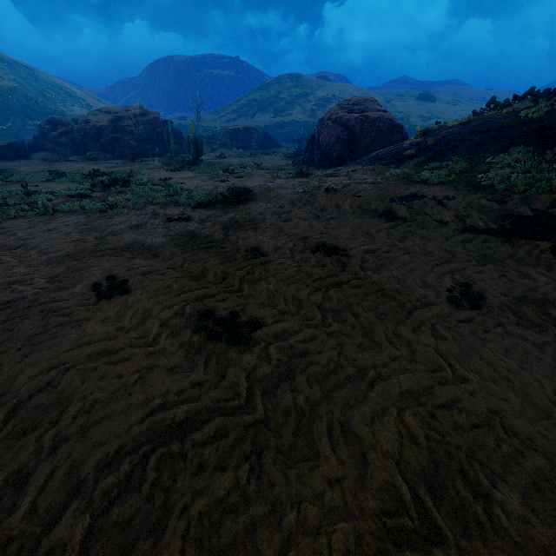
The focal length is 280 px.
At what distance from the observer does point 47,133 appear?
92.3 ft

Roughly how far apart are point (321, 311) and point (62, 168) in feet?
75.0

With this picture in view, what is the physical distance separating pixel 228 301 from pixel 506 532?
320cm

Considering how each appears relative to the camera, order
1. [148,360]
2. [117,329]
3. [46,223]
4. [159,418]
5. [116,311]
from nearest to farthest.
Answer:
[159,418] → [148,360] → [117,329] → [116,311] → [46,223]

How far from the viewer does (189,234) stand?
6414 millimetres

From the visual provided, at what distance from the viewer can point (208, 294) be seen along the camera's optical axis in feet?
13.2

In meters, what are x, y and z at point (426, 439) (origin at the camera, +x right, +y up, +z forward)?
(1.13, -1.23, 2.12)

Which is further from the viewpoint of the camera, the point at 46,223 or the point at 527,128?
the point at 527,128

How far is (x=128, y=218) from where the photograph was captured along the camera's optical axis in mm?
7910

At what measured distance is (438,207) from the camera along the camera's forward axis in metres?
6.21

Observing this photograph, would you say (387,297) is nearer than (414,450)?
No

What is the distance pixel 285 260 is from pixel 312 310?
155 centimetres

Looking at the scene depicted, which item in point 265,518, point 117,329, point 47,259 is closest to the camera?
point 265,518

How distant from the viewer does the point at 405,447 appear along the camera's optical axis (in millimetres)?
2062

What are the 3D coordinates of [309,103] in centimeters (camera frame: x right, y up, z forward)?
(792, 4351, 6944)

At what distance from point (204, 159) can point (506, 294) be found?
28220 mm

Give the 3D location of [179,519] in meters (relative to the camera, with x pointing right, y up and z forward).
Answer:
(-0.60, -1.46, 1.69)

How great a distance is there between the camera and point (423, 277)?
4.28 m

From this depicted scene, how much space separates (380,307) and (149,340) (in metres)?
2.85

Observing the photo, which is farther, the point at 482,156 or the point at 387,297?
the point at 482,156

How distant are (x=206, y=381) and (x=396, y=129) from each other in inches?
737

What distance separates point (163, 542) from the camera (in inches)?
62.6

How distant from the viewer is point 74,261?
17.0ft
